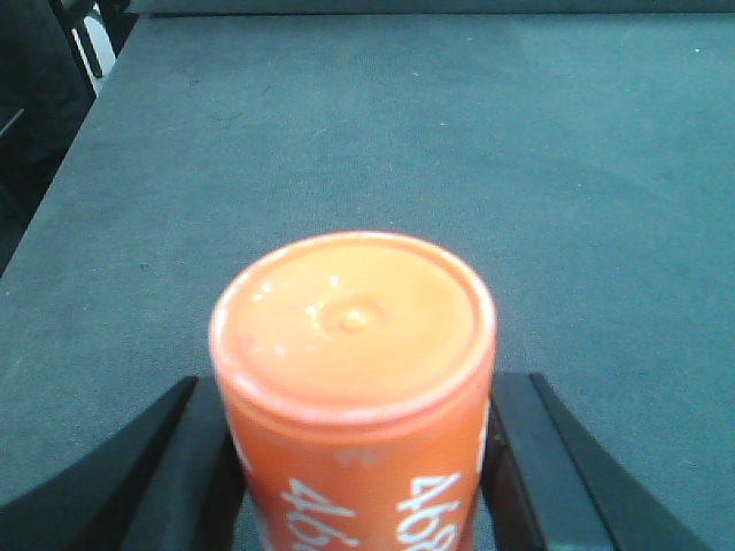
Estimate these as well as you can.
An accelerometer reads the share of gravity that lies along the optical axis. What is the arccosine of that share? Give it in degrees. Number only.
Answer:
40
